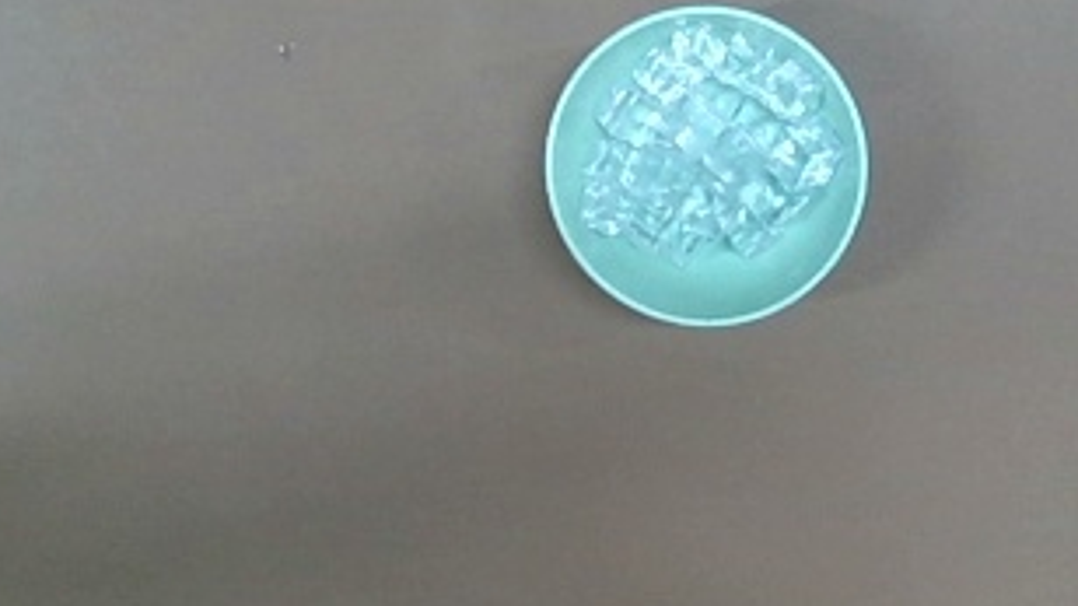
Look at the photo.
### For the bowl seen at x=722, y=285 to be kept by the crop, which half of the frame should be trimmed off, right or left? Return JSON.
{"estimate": "left"}

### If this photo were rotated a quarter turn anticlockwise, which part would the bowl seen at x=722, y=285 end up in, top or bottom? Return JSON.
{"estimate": "top"}

